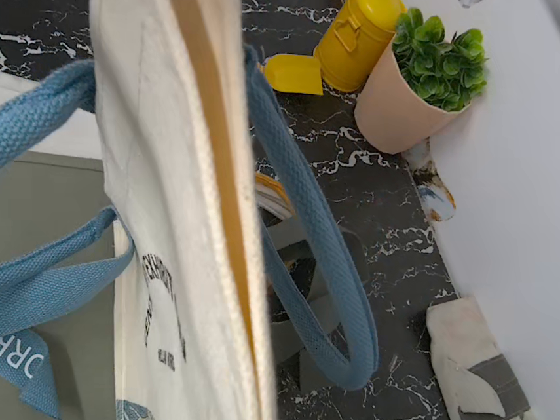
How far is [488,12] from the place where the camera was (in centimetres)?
62.3

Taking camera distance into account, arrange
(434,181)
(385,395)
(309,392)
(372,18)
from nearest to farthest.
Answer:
(309,392) → (385,395) → (372,18) → (434,181)

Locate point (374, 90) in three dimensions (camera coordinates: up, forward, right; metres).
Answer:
(0.153, 0.642, 0.130)

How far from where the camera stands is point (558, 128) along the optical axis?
1.811 ft

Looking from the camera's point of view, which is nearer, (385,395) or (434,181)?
(385,395)

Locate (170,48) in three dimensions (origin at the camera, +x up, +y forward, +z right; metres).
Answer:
(0.028, 0.085, -0.021)

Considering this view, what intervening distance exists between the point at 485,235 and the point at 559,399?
21.7 centimetres

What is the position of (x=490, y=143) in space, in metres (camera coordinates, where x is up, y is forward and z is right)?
(0.080, 0.622, 0.285)

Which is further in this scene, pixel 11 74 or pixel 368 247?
pixel 368 247

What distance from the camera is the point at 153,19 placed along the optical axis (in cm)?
8.9

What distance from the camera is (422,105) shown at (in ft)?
1.948

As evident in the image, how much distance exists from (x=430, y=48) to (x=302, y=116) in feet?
0.598

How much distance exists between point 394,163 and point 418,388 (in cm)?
31.6

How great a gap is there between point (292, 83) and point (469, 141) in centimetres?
26.4

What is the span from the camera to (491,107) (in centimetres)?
62.1

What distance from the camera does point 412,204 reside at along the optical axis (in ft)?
2.218

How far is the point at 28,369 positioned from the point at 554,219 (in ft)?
1.932

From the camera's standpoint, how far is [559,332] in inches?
21.65

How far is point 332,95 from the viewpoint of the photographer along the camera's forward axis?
69.9 centimetres

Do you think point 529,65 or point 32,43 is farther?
point 529,65

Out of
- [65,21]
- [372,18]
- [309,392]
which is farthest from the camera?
[372,18]

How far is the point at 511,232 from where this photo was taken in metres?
0.599

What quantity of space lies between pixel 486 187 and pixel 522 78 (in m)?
0.133
